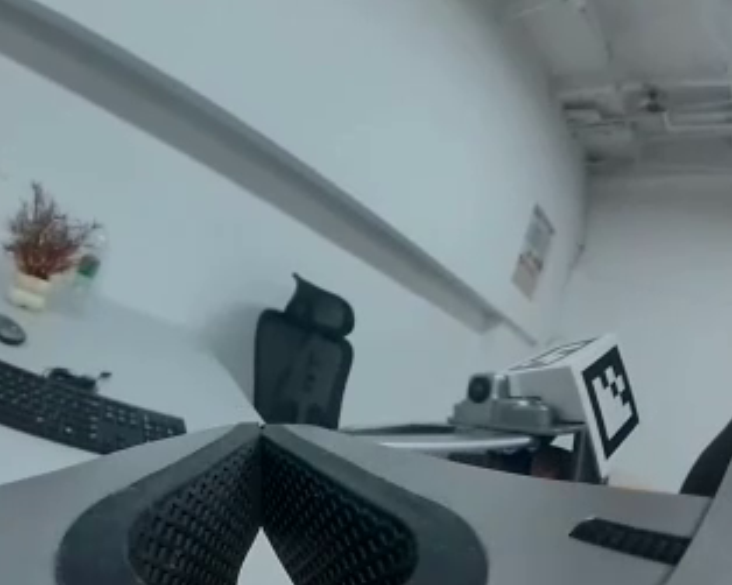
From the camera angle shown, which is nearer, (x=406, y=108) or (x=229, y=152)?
(x=229, y=152)

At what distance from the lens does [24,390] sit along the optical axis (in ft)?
1.05

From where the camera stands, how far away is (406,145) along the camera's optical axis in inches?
56.52

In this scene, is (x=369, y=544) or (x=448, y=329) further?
(x=448, y=329)

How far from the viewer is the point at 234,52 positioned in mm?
888

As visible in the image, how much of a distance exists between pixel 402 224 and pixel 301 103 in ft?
2.13

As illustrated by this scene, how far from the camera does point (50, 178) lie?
727mm

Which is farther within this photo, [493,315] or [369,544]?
[493,315]

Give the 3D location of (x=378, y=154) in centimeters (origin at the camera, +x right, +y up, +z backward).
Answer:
(6.7, 53.2, -134.5)

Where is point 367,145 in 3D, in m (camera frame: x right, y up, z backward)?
(0.024, 0.555, -1.298)

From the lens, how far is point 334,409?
4.169 feet

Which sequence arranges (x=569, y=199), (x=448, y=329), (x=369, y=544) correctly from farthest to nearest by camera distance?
(x=569, y=199) → (x=448, y=329) → (x=369, y=544)

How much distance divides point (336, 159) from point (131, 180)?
0.72 meters

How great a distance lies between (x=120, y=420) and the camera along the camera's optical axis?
41.7cm

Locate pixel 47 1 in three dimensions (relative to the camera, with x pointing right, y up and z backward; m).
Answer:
(-0.787, 0.798, -0.490)

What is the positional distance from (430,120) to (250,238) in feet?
3.13

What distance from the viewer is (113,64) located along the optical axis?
0.76 metres

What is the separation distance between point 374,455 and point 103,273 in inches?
45.53

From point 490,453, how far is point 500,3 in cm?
246.7

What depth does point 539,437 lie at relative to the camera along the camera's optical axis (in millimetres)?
194

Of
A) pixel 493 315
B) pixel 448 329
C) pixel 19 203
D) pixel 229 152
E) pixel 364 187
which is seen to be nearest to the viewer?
pixel 19 203

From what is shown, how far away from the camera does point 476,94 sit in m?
1.70

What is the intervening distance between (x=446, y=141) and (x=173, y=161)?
120.8 cm
